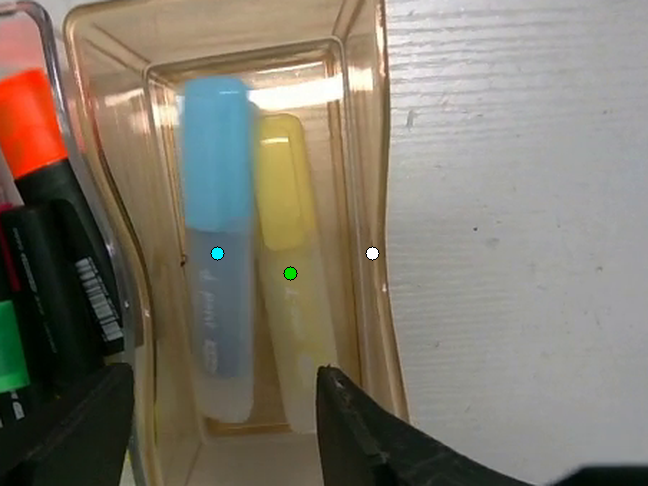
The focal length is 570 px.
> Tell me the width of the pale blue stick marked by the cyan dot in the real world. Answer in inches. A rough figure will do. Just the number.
1
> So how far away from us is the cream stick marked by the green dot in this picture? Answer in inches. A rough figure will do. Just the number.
9
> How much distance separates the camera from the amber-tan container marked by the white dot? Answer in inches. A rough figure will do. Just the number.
7
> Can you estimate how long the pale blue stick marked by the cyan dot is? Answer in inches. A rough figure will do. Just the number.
5
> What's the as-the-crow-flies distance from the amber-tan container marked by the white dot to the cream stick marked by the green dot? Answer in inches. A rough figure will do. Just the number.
2
